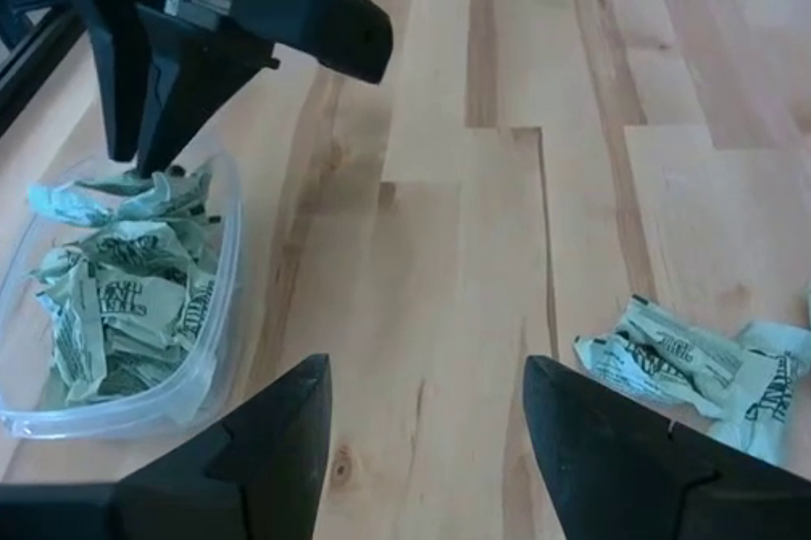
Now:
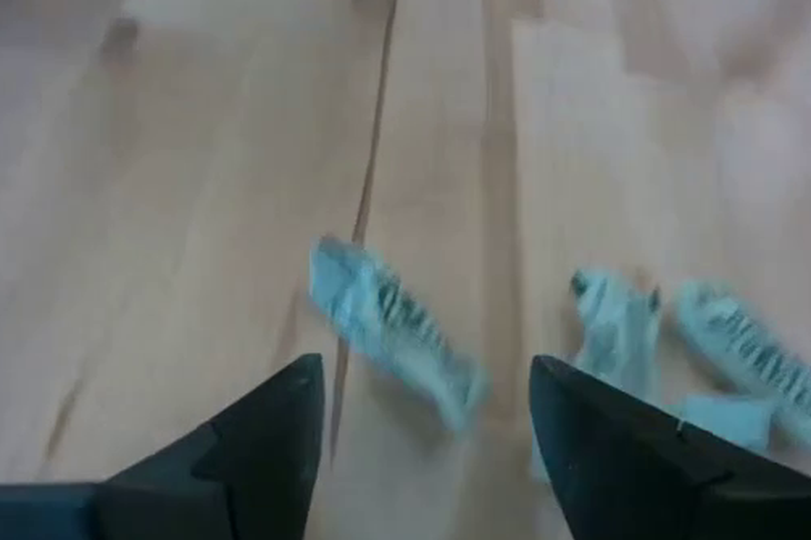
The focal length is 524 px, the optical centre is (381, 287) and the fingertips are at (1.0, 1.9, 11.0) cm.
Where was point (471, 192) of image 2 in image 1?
[616, 254]
